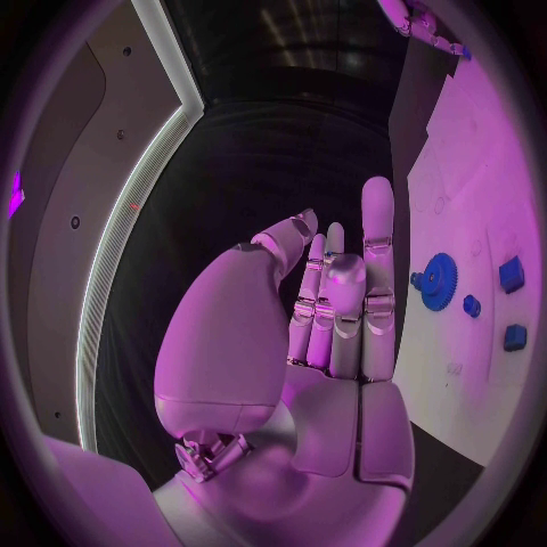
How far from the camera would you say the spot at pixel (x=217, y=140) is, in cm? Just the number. 84.5
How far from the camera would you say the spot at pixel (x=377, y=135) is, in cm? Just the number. 62.5
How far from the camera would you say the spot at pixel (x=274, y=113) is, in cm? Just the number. 79.8
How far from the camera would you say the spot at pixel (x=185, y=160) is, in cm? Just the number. 88.2
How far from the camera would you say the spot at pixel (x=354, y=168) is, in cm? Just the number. 59.2
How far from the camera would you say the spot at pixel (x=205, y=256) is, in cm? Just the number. 65.3
